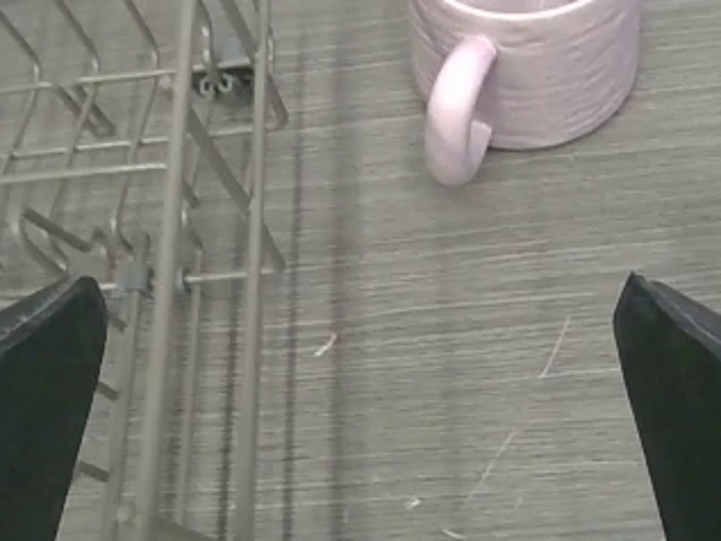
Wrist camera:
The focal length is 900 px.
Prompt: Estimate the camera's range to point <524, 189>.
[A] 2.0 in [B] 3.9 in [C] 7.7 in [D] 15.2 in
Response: D

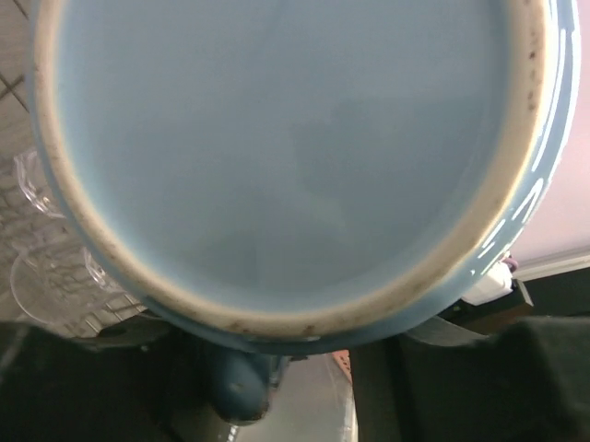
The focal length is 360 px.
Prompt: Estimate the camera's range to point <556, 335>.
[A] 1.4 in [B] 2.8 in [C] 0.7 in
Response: A

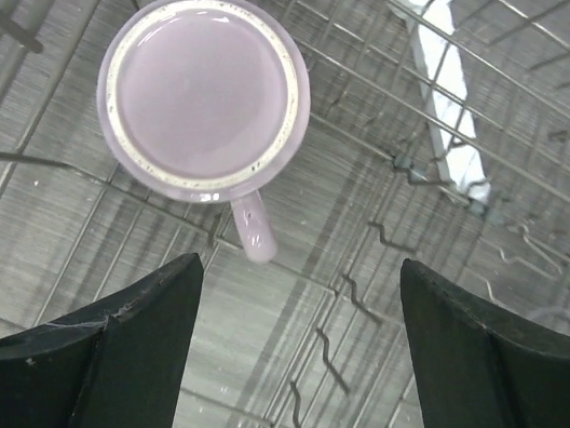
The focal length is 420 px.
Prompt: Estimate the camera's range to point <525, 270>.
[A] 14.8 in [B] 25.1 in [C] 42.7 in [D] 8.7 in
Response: A

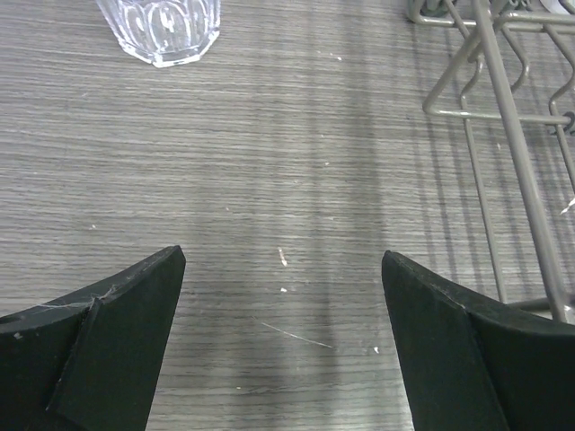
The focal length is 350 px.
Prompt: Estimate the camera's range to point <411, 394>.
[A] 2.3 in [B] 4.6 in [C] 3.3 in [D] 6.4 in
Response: B

